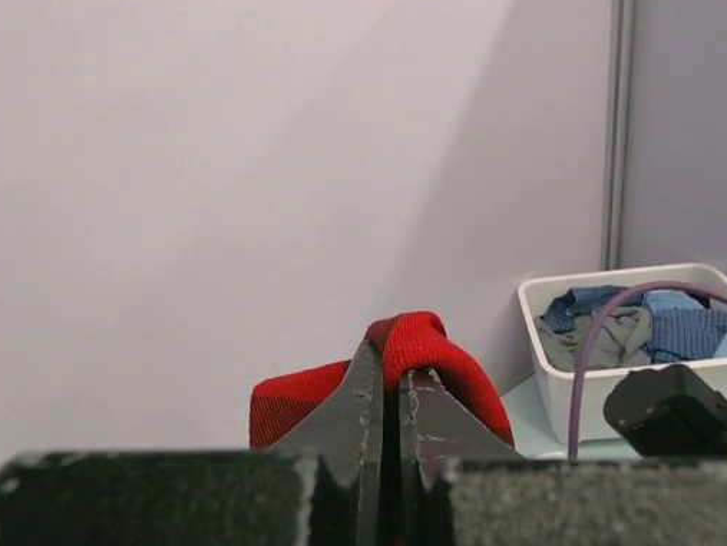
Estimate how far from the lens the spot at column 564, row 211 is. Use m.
Depth: 0.960 m.

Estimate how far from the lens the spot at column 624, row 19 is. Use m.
Depth: 0.866 m.

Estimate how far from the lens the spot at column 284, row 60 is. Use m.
Depth: 0.607 m.

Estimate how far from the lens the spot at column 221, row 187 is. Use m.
Depth: 0.617 m.

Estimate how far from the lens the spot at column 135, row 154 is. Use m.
Depth: 0.560 m.

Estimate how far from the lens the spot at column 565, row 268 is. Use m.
Depth: 1.017 m.

